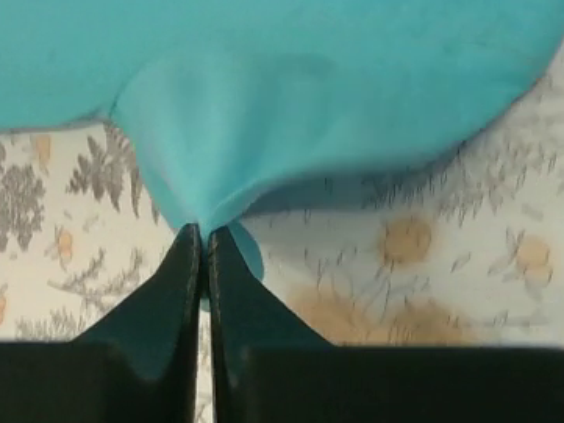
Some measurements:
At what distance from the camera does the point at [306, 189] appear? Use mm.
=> Maybe 268 millimeters.
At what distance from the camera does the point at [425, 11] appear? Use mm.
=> Maybe 246 millimeters.
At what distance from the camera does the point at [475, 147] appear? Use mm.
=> Maybe 242 millimeters.
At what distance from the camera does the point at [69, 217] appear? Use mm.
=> Maybe 326 millimeters.
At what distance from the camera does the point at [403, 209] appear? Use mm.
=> Maybe 251 millimeters.
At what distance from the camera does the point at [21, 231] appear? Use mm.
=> Maybe 342 millimeters.
